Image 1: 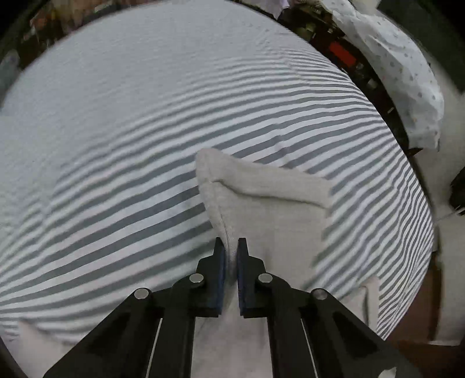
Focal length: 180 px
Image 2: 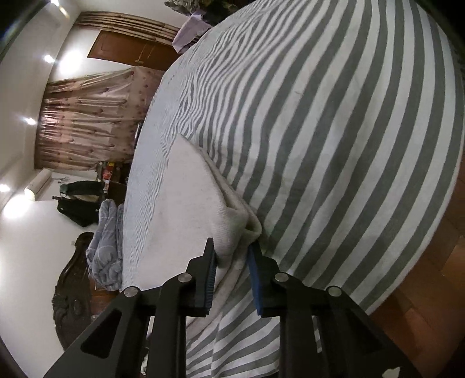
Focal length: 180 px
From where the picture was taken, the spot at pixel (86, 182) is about 194.2 centimetres away.
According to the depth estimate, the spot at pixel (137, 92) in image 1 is 18.6 centimetres from the camera.
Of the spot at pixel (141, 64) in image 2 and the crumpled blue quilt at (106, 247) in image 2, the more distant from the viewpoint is the spot at pixel (141, 64) in image 2.
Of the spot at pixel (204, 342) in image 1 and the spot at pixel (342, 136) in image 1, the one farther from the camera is the spot at pixel (342, 136) in image 1.
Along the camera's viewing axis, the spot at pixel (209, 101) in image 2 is 19.0 centimetres out.
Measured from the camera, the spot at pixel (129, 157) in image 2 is 303.6 centimetres away.
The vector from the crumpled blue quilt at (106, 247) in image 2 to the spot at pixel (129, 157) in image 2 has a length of 252.4 centimetres.
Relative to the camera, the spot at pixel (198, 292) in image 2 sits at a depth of 6.9 centimetres.
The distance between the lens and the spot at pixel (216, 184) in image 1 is 15.1 centimetres.
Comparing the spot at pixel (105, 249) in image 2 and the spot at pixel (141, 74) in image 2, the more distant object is the spot at pixel (141, 74) in image 2.
